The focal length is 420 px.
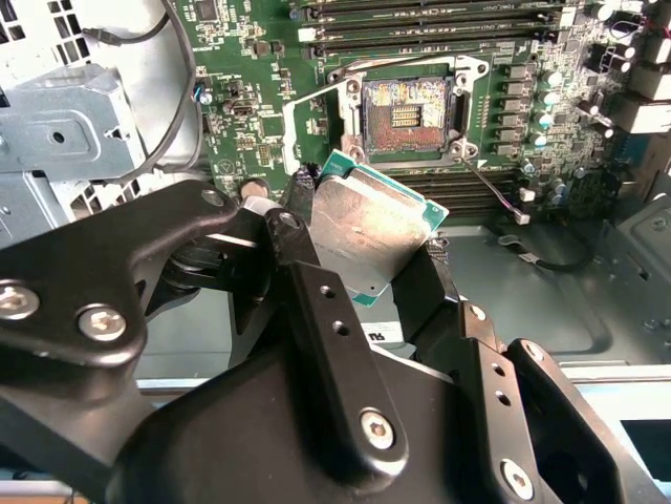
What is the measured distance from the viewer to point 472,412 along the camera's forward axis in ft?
0.27

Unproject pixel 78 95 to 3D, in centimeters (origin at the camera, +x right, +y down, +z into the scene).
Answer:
(-12.4, -7.5, 19.9)

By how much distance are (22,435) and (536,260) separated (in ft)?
0.99

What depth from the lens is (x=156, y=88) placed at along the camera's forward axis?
28.6cm

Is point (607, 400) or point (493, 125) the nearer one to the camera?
point (607, 400)

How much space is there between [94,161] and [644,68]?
324mm

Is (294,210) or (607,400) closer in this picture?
(294,210)

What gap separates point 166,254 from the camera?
9.0cm

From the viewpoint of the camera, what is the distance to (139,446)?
0.186ft

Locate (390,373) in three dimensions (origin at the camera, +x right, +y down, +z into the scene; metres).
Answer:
(0.011, 0.025, 0.083)

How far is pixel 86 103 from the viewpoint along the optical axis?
7.93 inches

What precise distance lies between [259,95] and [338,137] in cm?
6.0

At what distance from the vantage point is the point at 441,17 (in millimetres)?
246

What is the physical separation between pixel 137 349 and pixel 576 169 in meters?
0.32

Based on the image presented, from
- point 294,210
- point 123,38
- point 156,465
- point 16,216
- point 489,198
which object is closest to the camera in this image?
point 156,465

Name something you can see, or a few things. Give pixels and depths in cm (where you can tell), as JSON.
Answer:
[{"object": "thin locking lever", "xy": [503, 202]}, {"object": "cpu cover", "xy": [289, 132], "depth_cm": 29.1}]

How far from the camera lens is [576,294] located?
0.27 meters

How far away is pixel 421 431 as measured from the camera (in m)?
0.07
